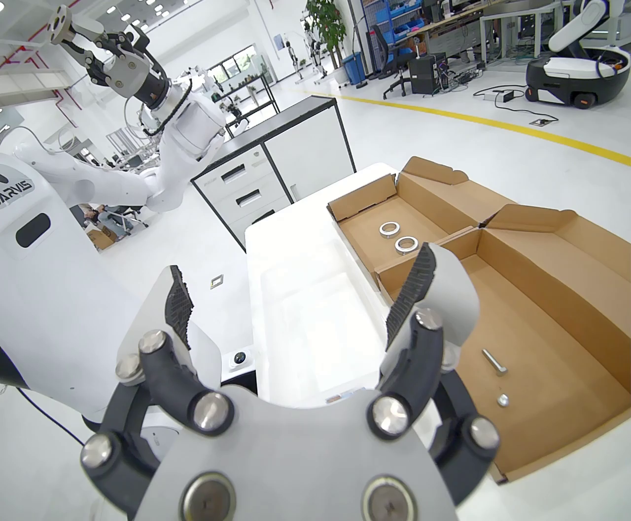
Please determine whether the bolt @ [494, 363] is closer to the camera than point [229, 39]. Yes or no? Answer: Yes.
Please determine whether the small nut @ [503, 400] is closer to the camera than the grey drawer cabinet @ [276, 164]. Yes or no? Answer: Yes.
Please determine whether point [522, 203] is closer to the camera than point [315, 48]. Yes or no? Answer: Yes.
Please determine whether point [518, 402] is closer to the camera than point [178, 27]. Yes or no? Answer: Yes.
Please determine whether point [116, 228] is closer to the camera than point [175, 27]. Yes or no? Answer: Yes.
